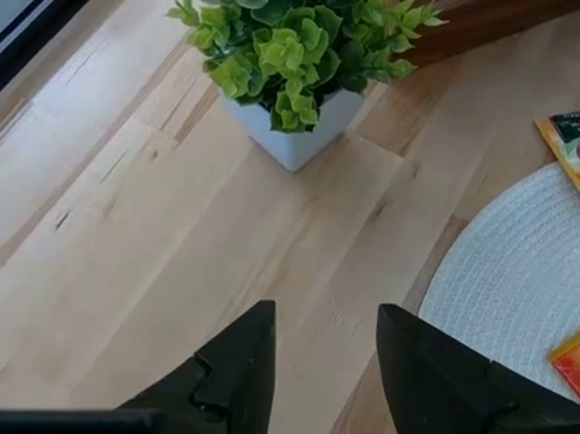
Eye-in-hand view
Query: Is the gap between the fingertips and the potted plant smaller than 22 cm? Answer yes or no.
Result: yes
